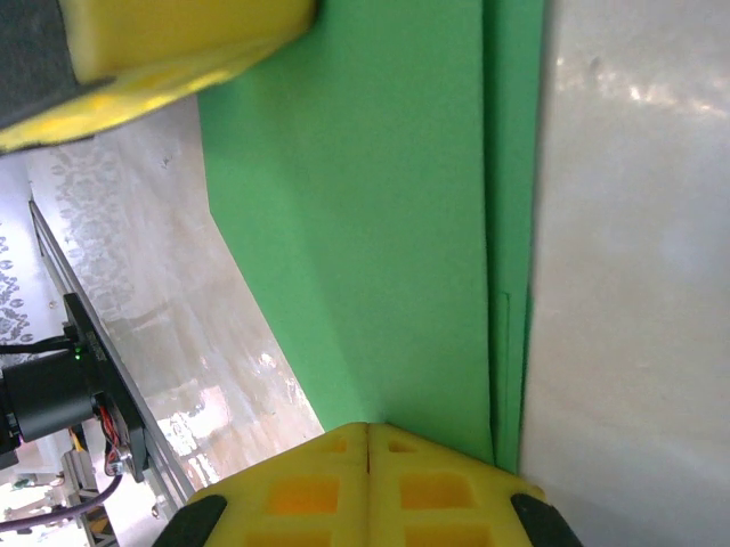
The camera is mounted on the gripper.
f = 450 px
How far from the camera would you say the spot at 299,431 is?
Answer: 0.125 metres, roughly.
Depth estimate for the spot at 374,315, please.
Answer: Somewhere near 0.086 metres.
Judge whether the spot at 35,494 lies more than 0.8 metres away from the camera.
Answer: yes
Checking: how far is the spot at 285,467 from my camera right now?
Answer: It's about 0.072 metres away.
Quick one: depth of the spot at 167,153?
Answer: Roughly 0.152 metres.
What's the length of the vector from the spot at 211,91 to the spot at 167,153?
Answer: Best guess: 0.047 metres.
Say the depth of the spot at 211,91.
Answer: I'd say 0.114 metres.
